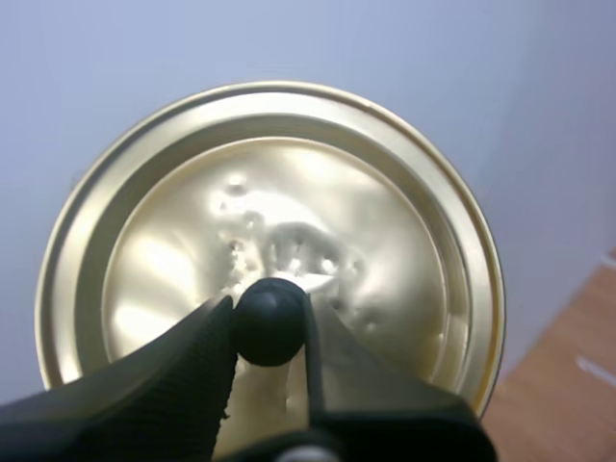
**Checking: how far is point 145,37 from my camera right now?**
24.9 cm

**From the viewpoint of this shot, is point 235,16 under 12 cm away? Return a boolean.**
false

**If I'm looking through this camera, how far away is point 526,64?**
36.2 cm

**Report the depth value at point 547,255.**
48.4 cm

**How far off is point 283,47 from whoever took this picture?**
26.9 cm

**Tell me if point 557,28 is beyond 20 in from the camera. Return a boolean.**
false

